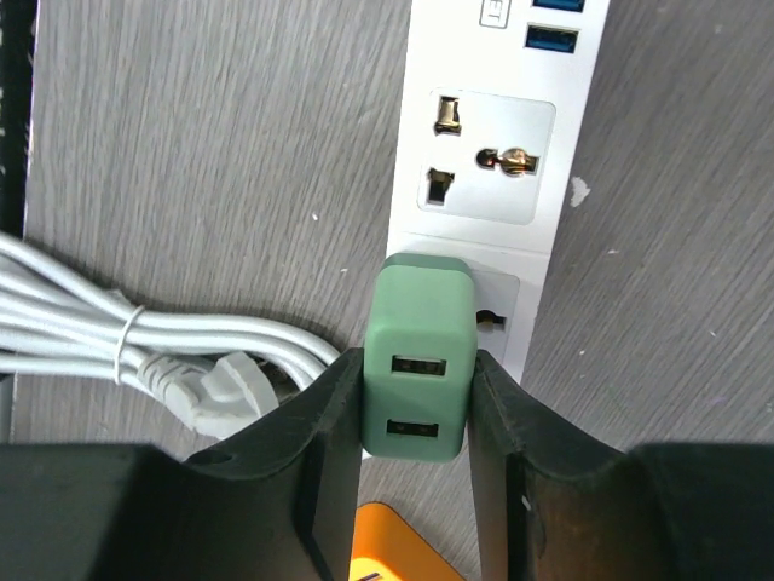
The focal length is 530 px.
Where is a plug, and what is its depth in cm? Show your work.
Position in the image: (421, 327)
Endpoints: (364, 351), (473, 362)
Size in pixels = sqrt((473 - 364)^2 + (362 - 351)^2) = 110 px
Physical size: about 2.5 cm
Distance = focal length * physical size / size in pixels = 530 * 2.5 / 110 = 12.0 cm
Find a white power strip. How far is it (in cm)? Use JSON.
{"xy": [500, 53], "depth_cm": 13.4}
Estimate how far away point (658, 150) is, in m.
0.178
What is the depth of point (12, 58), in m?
0.178
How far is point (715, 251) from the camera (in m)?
0.192
